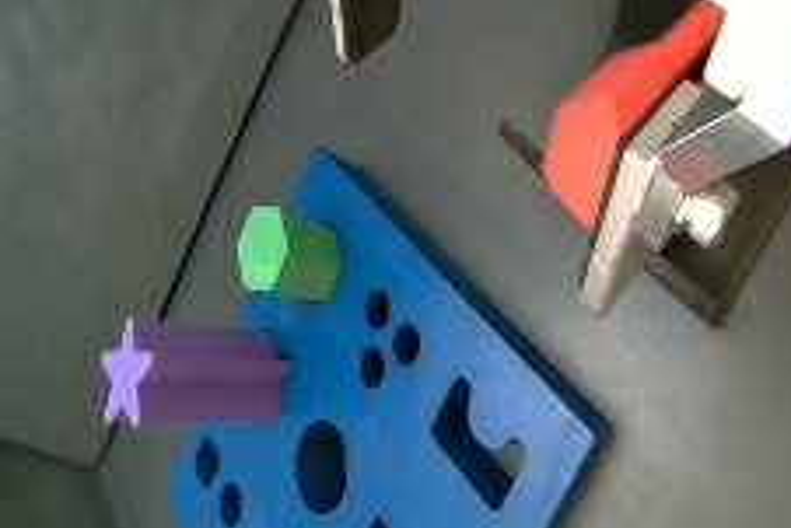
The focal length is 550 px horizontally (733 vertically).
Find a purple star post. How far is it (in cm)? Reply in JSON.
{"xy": [159, 375], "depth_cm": 28.5}
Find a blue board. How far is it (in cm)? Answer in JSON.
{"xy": [418, 459], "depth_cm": 31.0}
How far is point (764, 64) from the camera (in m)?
0.088
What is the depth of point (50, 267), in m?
0.470
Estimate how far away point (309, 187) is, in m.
0.374
